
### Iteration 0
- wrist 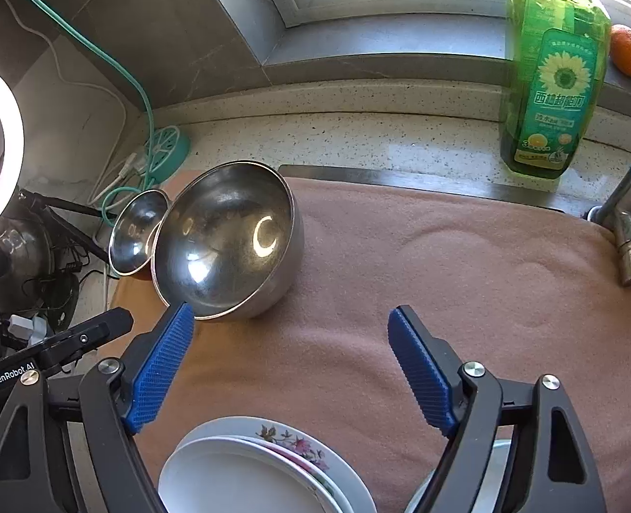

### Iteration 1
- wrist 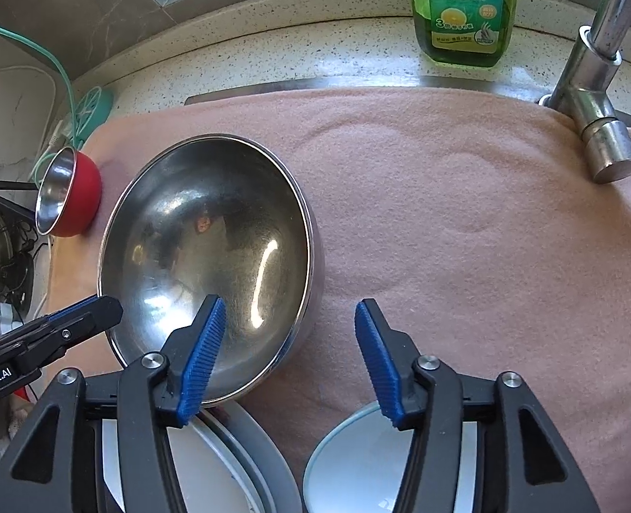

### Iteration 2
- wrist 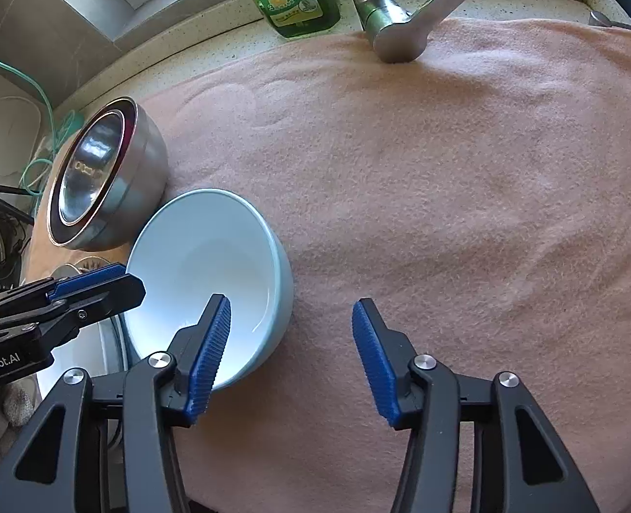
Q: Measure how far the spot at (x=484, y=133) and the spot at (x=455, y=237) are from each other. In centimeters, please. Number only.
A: 7.4
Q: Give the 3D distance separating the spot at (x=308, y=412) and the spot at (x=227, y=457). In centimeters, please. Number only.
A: 7.5
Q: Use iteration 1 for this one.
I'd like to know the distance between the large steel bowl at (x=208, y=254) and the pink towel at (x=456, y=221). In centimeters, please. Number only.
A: 15.0
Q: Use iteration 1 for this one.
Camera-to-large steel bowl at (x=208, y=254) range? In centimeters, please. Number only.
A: 17.3
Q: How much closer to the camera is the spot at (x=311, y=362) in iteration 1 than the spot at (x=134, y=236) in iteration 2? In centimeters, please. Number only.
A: 4.2
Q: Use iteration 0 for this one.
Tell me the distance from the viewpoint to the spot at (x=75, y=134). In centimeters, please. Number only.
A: 39.3
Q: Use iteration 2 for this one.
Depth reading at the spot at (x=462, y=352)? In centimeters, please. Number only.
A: 14.5
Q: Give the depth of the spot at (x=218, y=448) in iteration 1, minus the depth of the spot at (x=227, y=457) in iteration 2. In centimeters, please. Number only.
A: -3.9
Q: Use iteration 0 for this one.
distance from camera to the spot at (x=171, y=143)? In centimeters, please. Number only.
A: 44.2
